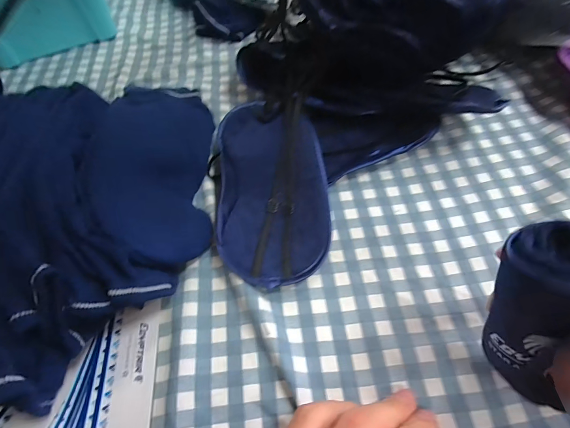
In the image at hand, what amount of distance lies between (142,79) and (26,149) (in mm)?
208

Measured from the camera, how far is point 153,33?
1.435 ft

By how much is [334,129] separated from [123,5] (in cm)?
42.4

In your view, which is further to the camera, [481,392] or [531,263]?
[481,392]

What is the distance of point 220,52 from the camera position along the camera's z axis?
1.309 ft

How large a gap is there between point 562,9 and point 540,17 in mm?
16

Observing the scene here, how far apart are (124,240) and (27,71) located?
1.203 feet

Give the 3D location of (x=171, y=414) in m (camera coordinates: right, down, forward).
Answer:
(-0.066, 0.117, 0.183)

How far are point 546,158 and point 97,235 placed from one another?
35.8cm

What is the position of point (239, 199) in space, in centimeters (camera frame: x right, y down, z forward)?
(-3.8, -1.2, 26.0)

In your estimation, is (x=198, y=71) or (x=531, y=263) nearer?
(x=531, y=263)

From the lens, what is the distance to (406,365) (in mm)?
195

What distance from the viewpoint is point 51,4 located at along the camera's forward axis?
1.238ft

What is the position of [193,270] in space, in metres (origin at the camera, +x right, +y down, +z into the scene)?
(-0.069, 0.043, 0.237)

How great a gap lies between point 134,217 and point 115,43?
0.34 meters

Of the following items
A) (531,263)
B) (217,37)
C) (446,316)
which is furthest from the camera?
(217,37)

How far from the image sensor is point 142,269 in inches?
7.82

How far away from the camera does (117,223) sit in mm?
205

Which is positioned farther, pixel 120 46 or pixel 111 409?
pixel 120 46

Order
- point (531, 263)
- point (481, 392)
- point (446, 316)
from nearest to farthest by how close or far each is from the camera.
point (531, 263)
point (481, 392)
point (446, 316)

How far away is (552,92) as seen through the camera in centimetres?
31.8

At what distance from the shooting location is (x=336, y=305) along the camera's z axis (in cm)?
22.0

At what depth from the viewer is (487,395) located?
18.3cm
